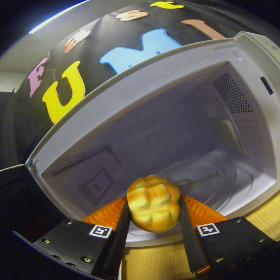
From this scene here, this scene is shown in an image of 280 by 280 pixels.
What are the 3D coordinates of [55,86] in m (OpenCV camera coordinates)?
(-0.465, -0.332, 0.510)

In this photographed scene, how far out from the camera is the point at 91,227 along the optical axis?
6.0 centimetres

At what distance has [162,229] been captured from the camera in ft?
0.289

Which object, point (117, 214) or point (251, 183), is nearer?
point (117, 214)

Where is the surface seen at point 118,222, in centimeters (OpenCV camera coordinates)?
(-1.9, 7.2, 7.8)

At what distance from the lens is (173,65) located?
0.082 m

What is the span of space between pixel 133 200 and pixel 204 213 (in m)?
0.068

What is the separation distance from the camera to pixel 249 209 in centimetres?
9.5

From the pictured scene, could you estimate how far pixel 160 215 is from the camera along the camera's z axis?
0.093 m

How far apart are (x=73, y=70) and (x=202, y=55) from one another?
25.40 inches

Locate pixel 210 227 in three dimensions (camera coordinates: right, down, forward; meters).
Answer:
(0.043, 0.064, 0.052)

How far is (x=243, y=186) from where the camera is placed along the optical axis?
0.123 meters

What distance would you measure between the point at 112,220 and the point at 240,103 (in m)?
0.182

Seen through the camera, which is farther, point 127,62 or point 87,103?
point 127,62

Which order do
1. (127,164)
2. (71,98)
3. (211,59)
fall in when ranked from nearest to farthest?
(211,59) → (127,164) → (71,98)

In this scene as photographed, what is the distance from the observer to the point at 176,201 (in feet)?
0.356

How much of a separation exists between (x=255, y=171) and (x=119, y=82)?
213 millimetres

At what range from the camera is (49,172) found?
0.431 ft

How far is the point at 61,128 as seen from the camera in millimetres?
106

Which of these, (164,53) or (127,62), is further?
(127,62)

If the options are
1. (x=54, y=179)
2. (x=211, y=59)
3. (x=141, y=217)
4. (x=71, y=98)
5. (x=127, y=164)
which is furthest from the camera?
(x=71, y=98)

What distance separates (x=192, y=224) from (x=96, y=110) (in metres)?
0.126

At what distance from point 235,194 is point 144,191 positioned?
0.427ft
